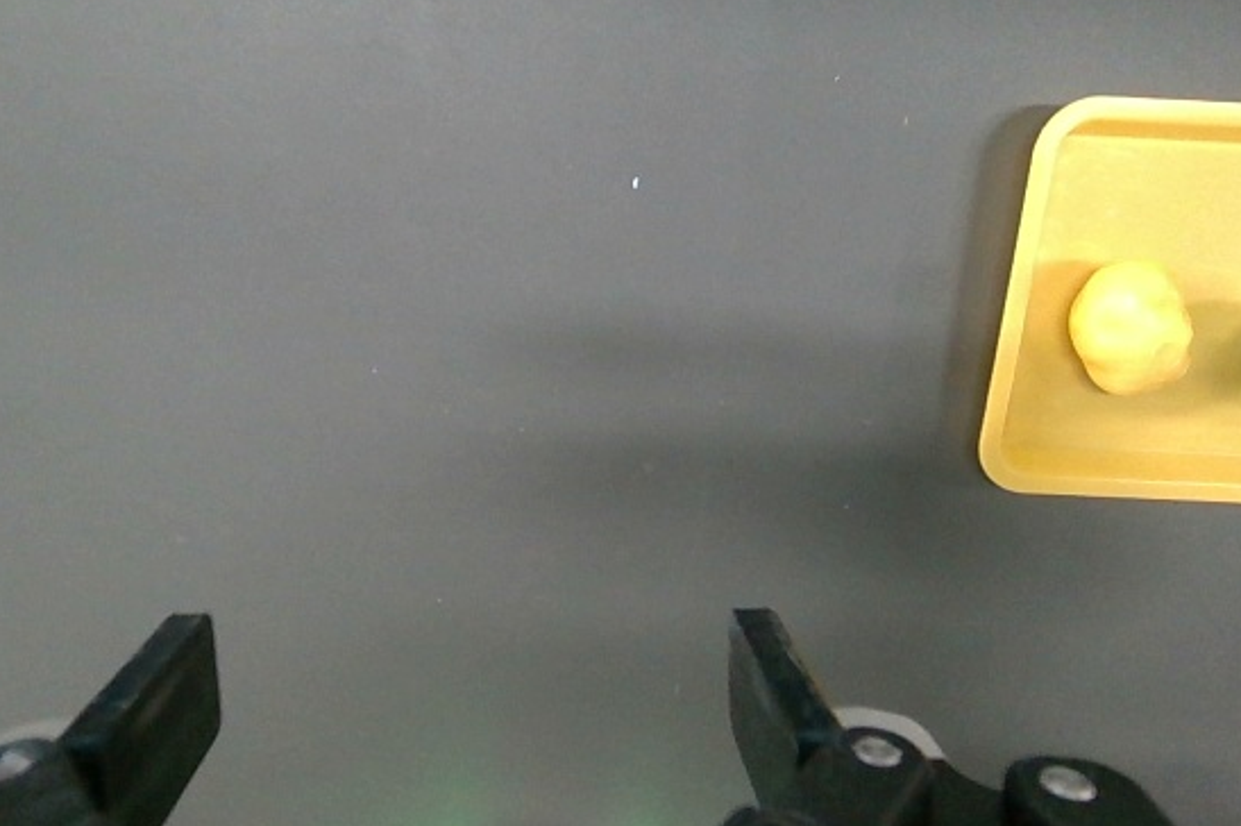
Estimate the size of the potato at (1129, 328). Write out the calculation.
True size ~ 8.7 cm
Opposite edges: (1104, 265), (1154, 390)
Size in the image = sqrt((1154 - 1104)**2 + (390 - 265)**2) = 135 px
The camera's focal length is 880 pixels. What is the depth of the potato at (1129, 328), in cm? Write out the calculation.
Depth = focal length * true size / size in the image = 880 * 8.7 / 135 = 56.7 cm
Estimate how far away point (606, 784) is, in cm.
69.9
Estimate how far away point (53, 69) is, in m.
0.565
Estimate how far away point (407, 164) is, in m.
0.578
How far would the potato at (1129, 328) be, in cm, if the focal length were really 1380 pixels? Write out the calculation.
Depth = focal length * true size / size in the image = 1380 * 8.7 / 135 = 88.9 cm
